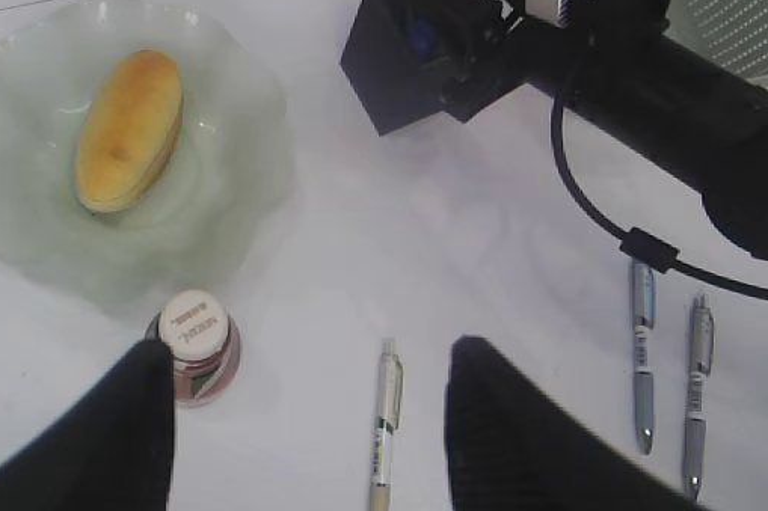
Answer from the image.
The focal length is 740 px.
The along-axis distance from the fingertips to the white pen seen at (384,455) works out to 292mm.
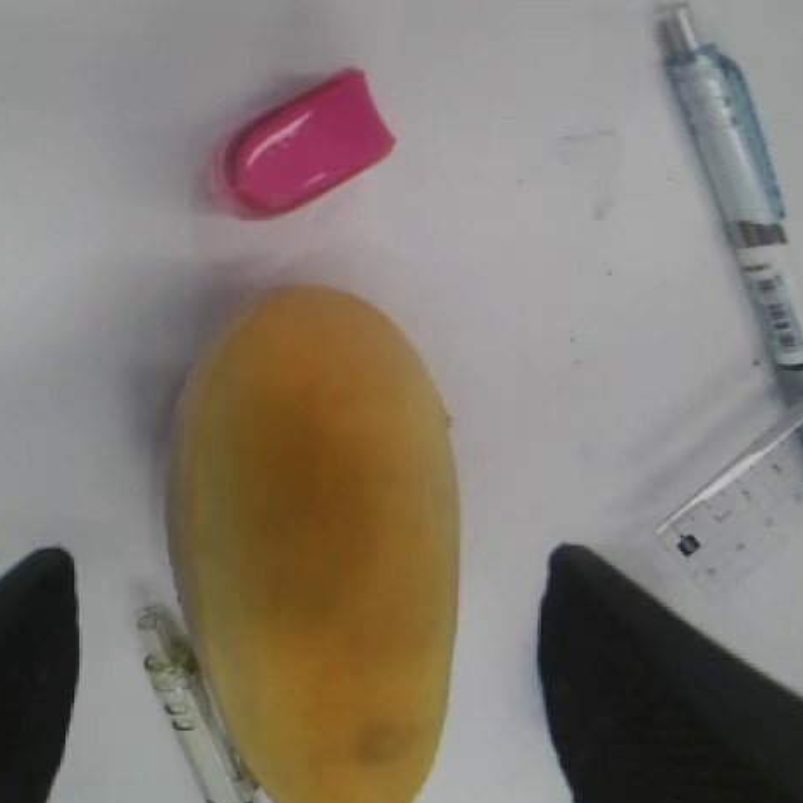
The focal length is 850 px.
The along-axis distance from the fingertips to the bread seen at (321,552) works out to 31mm.
